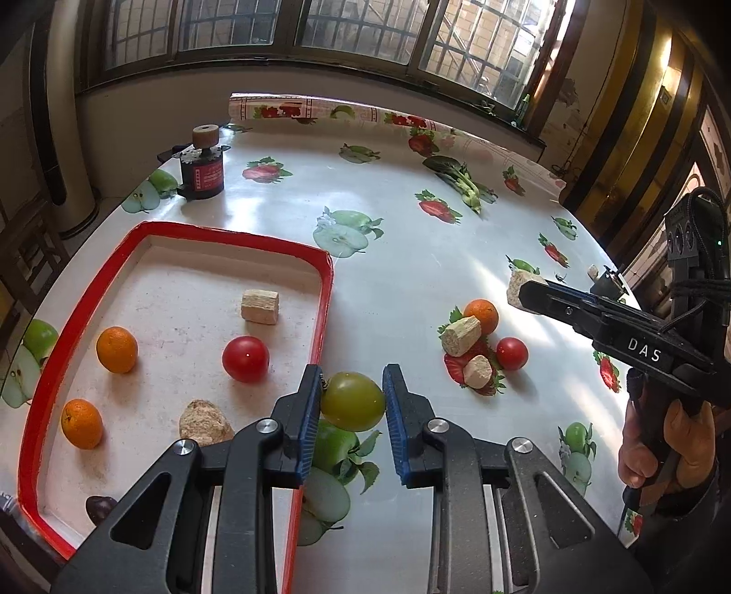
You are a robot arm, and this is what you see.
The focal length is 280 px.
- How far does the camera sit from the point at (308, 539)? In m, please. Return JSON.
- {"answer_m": 0.126}
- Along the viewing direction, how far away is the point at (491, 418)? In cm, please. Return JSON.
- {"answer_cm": 20.6}
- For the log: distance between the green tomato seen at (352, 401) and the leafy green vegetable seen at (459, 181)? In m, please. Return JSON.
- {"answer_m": 0.499}
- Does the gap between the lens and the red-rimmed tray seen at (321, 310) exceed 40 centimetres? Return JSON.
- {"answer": false}
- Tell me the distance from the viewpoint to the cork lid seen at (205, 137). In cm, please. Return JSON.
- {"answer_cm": 25.7}
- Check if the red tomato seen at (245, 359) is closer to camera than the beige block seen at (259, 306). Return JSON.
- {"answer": true}
